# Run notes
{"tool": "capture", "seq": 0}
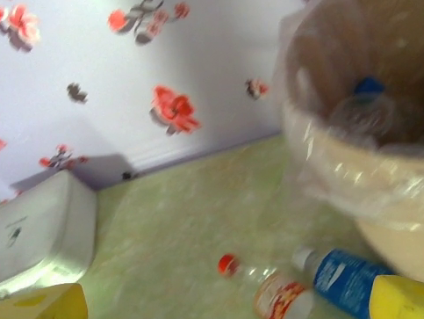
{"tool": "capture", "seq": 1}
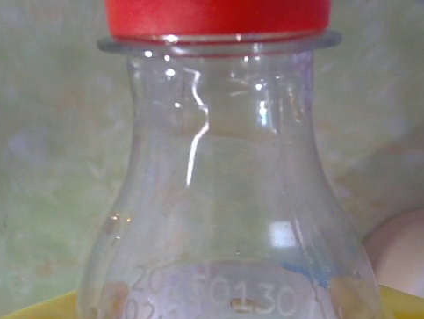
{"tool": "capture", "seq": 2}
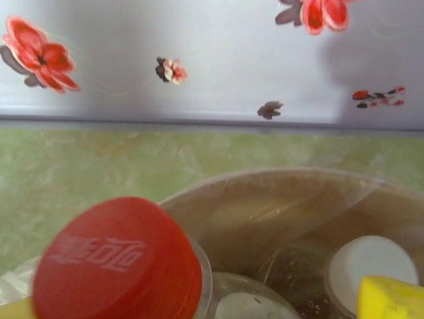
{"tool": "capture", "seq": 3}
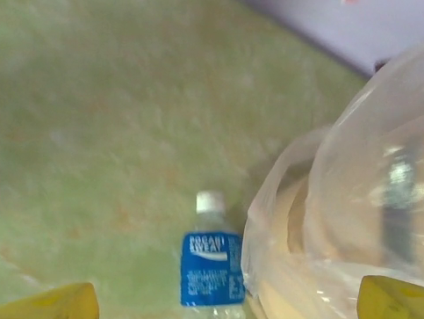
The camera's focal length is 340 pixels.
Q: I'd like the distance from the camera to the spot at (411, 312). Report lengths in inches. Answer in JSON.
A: {"estimate_in": 2.7}
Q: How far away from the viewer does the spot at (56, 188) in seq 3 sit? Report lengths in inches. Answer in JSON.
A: {"estimate_in": 14.3}
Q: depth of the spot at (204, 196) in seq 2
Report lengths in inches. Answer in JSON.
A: {"estimate_in": 6.4}
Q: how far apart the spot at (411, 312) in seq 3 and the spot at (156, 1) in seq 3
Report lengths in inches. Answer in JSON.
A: {"estimate_in": 18.9}
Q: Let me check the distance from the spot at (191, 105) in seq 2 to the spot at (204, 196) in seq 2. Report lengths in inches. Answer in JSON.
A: {"estimate_in": 12.9}
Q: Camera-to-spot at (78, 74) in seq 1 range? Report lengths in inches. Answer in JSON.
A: {"estimate_in": 12.0}
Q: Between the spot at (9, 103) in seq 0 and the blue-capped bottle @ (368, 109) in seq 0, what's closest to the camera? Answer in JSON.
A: {"estimate": "blue-capped bottle @ (368, 109) in seq 0"}
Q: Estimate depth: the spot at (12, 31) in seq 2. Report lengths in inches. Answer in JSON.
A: {"estimate_in": 14.9}
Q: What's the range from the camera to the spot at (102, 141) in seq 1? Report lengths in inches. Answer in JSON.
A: {"estimate_in": 11.8}
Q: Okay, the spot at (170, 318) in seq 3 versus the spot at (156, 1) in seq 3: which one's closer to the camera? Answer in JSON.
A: {"estimate": "spot at (170, 318) in seq 3"}
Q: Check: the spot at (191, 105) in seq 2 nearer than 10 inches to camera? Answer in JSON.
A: {"estimate": false}
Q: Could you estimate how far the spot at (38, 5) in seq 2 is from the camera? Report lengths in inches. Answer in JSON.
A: {"estimate_in": 13.5}
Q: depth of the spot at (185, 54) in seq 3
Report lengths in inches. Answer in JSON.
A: {"estimate_in": 17.9}
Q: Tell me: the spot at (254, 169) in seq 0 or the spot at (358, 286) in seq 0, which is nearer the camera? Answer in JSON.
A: {"estimate": "spot at (358, 286) in seq 0"}
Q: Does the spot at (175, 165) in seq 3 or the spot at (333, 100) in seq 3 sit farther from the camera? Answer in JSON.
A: {"estimate": "spot at (333, 100) in seq 3"}
